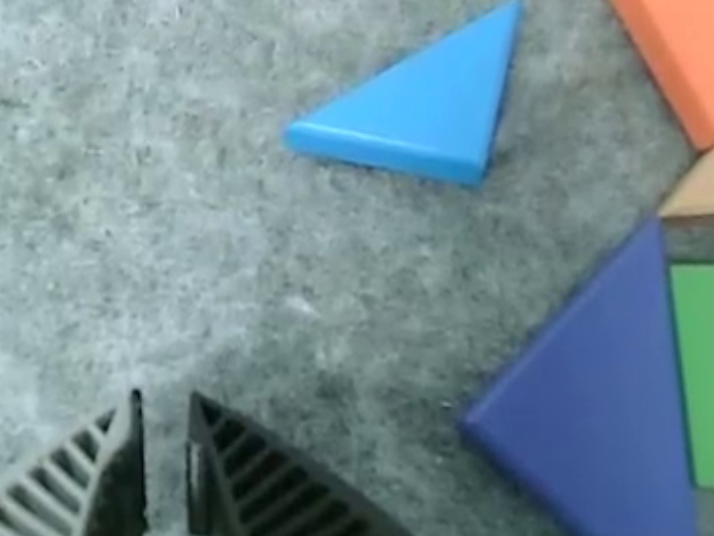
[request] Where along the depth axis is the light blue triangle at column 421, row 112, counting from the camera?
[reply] 16 centimeters
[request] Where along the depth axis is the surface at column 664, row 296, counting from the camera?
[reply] 16 centimeters
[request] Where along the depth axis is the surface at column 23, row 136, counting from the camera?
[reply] 16 centimeters
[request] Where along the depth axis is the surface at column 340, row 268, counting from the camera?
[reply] 16 centimeters
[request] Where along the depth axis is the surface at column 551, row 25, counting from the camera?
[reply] 17 centimeters
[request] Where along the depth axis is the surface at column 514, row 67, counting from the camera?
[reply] 17 centimeters
